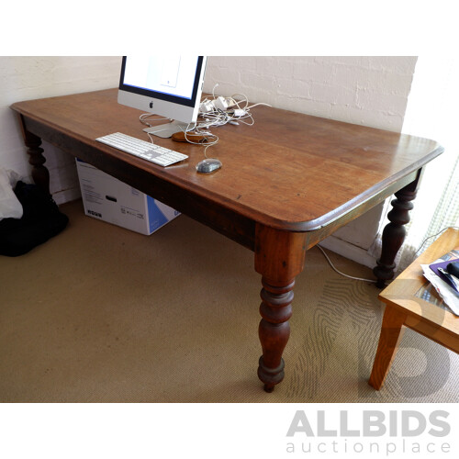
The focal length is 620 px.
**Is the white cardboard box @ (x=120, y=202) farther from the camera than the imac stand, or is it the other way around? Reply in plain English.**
The white cardboard box sits farther back.

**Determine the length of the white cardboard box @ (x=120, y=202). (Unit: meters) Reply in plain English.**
I'd put the white cardboard box @ (x=120, y=202) at 0.53 metres.

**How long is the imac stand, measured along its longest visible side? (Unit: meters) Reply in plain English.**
0.22 metres or so.

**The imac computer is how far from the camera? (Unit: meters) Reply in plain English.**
Maybe 2.63 metres.

